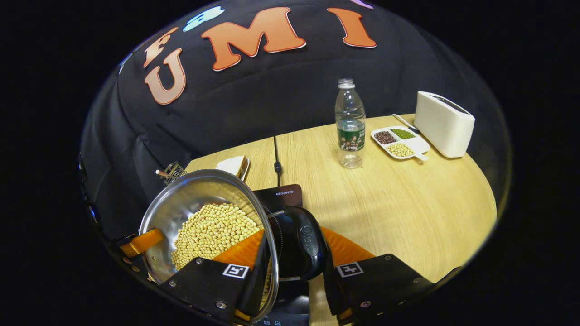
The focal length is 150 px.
the bottle seen at 350,125 depth estimate	24 centimetres
measured depth of the spot at 312,208	26 centimetres
the wooden table seen at 408,212 ↔ the bottle seen at 350,125 distance	21 centimetres
the wooden table seen at 408,212 compared to the spot at 186,113, nearer	The wooden table seen at 408,212
the spot at 339,111 distance from the spot at 346,99	3 centimetres
the spot at 272,181 compared to the spot at 294,125, nearer	The spot at 272,181
more distant: the spot at 339,111 or the spot at 313,90	The spot at 313,90
